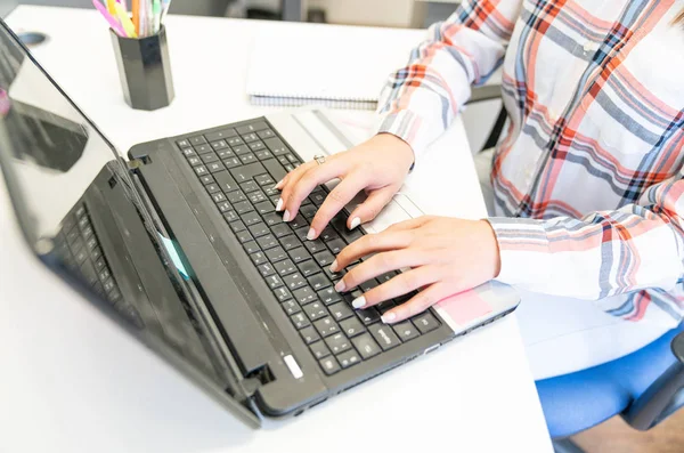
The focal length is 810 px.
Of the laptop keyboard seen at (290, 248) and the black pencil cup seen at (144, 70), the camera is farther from the black pencil cup.
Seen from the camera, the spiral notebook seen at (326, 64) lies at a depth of 113.9 cm.
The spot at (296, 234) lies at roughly 84.3 cm from the camera.
